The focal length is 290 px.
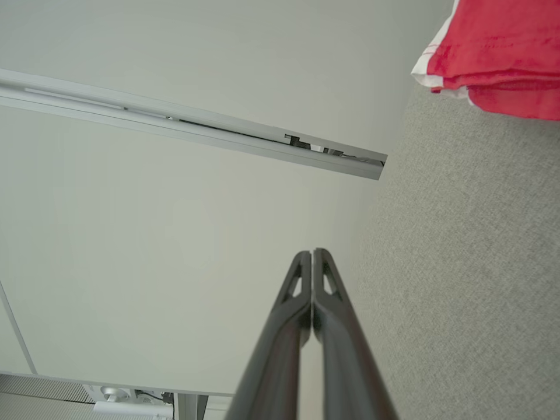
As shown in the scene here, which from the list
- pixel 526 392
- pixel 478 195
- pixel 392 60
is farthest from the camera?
pixel 392 60

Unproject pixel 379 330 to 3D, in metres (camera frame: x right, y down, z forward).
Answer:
(0.102, 0.124, 0.279)

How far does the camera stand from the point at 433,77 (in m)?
0.20

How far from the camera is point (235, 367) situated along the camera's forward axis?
0.91 m

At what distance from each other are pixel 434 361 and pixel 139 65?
68.5cm

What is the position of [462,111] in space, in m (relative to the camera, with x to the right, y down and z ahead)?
(0.150, -0.082, 0.228)

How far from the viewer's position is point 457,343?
0.17m

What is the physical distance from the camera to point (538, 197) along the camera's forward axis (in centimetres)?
14.1

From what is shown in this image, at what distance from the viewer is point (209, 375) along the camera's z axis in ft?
3.02

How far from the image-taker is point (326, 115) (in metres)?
0.64

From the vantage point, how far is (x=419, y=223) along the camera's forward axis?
250 mm

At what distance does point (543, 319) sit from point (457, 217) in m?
0.09

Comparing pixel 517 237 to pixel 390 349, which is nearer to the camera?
pixel 517 237

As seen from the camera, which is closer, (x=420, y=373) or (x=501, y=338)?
(x=501, y=338)

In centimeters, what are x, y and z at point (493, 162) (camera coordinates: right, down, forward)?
(14.2, -3.2, 18.0)

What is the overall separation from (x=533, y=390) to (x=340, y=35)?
63.9 cm

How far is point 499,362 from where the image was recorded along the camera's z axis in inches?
5.49

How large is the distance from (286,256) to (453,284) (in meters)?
0.60

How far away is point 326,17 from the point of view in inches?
22.63

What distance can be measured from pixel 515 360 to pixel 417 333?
86mm

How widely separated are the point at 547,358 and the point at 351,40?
62.6 centimetres

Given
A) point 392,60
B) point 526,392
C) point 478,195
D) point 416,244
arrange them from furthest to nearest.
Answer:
1. point 392,60
2. point 416,244
3. point 478,195
4. point 526,392
